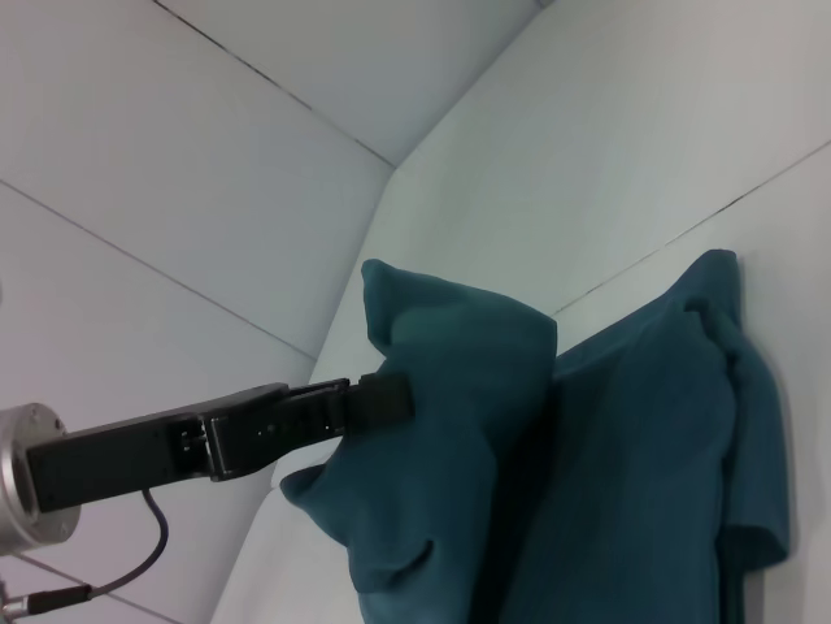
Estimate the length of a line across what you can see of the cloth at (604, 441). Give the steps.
Real span: about 19.4 cm
Edge pixels: (339, 450), (782, 436)
Span in the image = sqrt((782 - 339)^2 + (450 - 436)^2) = 443 px
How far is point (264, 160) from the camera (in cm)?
114.9
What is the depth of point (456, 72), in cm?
109.8
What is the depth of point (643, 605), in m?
0.338
